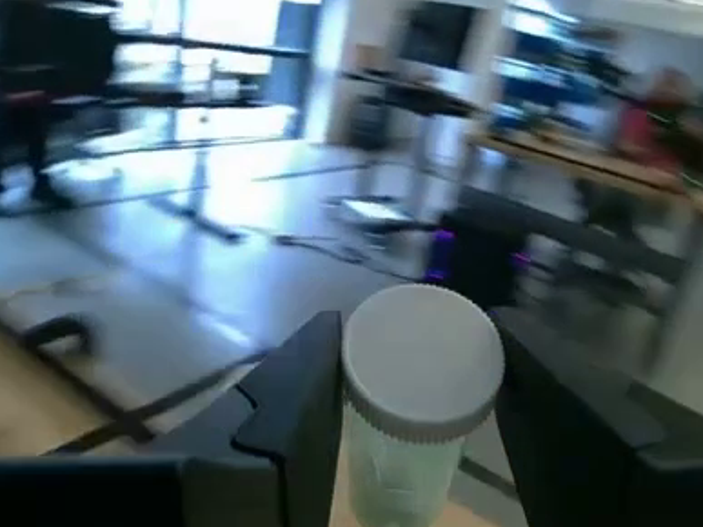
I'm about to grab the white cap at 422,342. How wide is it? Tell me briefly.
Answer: Approximately 1.0 inches.
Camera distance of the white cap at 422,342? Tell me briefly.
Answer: 3.7 inches from the camera.
